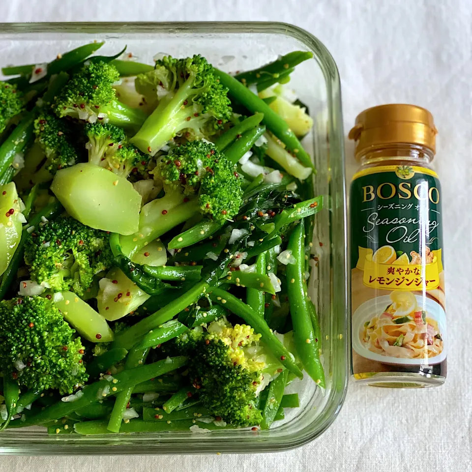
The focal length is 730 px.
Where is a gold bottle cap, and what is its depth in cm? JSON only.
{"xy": [394, 128], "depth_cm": 35.1}
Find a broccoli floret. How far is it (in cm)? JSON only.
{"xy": [188, 192], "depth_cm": 32.4}
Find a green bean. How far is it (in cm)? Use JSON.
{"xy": [100, 388], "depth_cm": 32.0}
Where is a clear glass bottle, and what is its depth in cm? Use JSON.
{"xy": [396, 251], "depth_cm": 34.2}
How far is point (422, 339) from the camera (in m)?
0.338
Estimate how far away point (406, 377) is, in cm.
33.9
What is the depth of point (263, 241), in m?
0.330
